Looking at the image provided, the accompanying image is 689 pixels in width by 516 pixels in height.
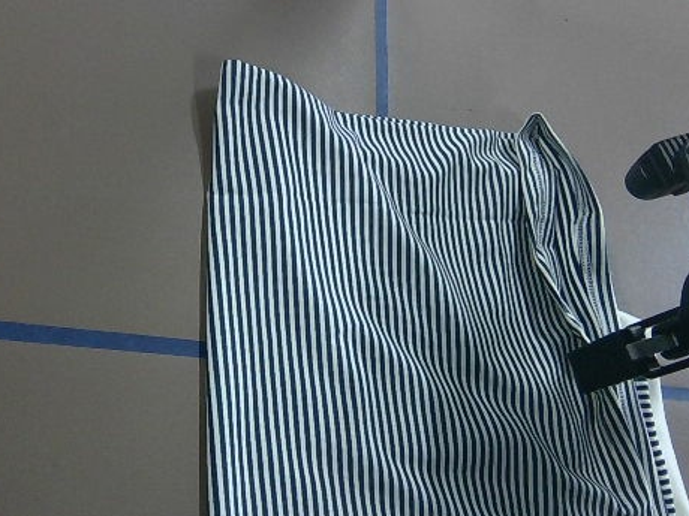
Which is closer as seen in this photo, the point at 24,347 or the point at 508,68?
the point at 24,347

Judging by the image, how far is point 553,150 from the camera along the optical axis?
56.2 cm

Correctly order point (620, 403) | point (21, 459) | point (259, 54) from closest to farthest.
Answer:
point (21, 459) < point (259, 54) < point (620, 403)

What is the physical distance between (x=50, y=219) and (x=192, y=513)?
18.3cm

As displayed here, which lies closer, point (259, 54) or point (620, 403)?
point (259, 54)

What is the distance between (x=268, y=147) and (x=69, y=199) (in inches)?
5.15

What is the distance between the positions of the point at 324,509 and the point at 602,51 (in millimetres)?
469

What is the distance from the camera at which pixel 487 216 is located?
0.520 m

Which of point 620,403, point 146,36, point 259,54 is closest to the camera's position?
point 146,36

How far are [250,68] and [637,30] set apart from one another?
403 millimetres

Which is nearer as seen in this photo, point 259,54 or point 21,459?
point 21,459

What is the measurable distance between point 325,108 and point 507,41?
0.646 ft

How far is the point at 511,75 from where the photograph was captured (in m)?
0.580

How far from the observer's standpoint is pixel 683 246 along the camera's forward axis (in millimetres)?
612

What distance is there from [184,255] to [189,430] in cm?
10.3

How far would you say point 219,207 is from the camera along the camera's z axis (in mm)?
432

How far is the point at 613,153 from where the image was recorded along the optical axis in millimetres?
607

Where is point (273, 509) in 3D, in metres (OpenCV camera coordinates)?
(-0.041, 0.143, 0.397)

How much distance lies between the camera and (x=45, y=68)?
41.0 cm

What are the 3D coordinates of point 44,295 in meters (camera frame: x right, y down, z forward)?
(-0.166, 0.021, 0.375)

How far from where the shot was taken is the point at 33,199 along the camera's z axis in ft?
1.267

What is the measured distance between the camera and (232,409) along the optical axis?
39.8 cm

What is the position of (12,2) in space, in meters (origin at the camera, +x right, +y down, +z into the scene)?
(-0.204, -0.158, 0.411)
